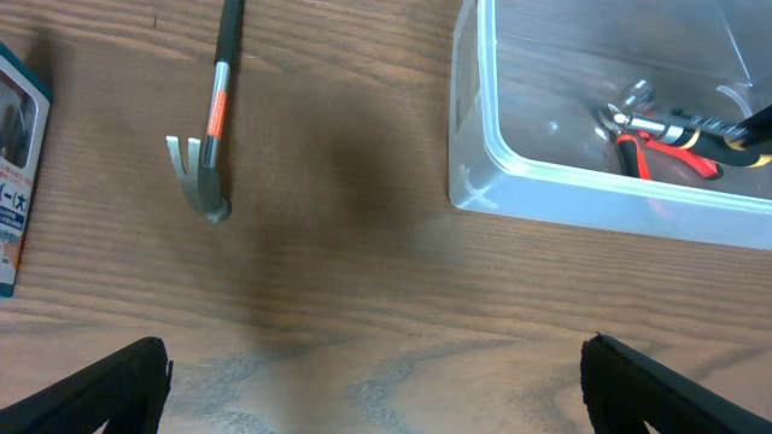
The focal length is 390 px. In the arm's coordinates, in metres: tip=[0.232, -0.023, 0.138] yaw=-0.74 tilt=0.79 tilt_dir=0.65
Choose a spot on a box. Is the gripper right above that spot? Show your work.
Box: at (25, 95)
Going straight down, the gripper lands at: (341, 350)
Offset right in the image ~ -0.193 m
Offset up in the image ~ 0.140 m
Image right, in the arm's axes = (cos(yaw), sin(yaw)) = (cos(-0.74), sin(-0.74)) = (0.738, -0.674)
Image up, in the arm's axes = (-sin(yaw), cos(yaw)) = (0.674, 0.738)
Move = offset right * image right + offset up * image up = -0.193 * (0.738, -0.674) + 0.140 * (0.674, 0.738) = (-0.048, 0.233) m
Target = tip + move = (0.232, -0.023) + (-0.048, 0.233) = (0.184, 0.210) m
Length of the move = sqrt((-0.048)**2 + 0.233**2) = 0.238 m
Lined up (within 0.02 m)? 0.238 >= 0.02, so no
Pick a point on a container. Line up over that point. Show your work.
Container: at (550, 56)
Going straight down, the gripper lands at: (341, 350)
Offset right in the image ~ 0.167 m
Offset up in the image ~ 0.239 m
Image right, in the arm's axes = (cos(yaw), sin(yaw)) = (cos(-0.74), sin(-0.74)) = (0.738, -0.674)
Image up, in the arm's axes = (-sin(yaw), cos(yaw)) = (0.674, 0.738)
Move = offset right * image right + offset up * image up = 0.167 * (0.738, -0.674) + 0.239 * (0.674, 0.738) = (0.284, 0.064) m
Target = tip + move = (0.232, -0.023) + (0.284, 0.064) = (0.516, 0.041) m
Length of the move = sqrt(0.284**2 + 0.064**2) = 0.291 m
Lined up already (within 0.02 m)? 0.291 >= 0.02, so no
